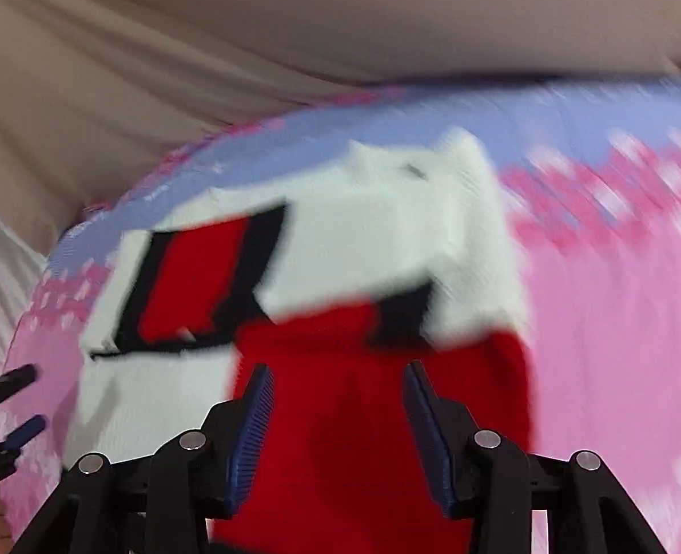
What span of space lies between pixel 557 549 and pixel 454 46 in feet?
1.584

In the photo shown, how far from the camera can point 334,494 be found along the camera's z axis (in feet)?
0.641

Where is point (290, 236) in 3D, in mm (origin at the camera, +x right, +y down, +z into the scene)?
(-45, -36, 317)

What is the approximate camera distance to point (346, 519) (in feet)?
0.599

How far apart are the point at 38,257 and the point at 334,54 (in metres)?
0.749

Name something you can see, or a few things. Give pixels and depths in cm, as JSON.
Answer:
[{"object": "sweater", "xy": [351, 416], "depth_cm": 22.3}]

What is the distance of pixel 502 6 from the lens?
0.284 metres

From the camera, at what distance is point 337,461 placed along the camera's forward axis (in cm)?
20.7

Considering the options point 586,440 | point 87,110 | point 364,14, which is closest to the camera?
point 586,440

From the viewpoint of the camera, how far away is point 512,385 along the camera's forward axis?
194mm

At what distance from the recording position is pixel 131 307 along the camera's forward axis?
341mm

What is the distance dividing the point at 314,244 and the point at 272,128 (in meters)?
0.303

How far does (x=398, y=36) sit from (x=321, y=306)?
0.352 metres

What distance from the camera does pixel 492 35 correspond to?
328 millimetres

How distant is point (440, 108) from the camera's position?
1.285 ft

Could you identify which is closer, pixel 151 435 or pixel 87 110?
pixel 151 435

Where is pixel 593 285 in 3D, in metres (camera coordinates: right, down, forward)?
(0.189, 0.005, 0.216)

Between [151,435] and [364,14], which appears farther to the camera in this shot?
[364,14]
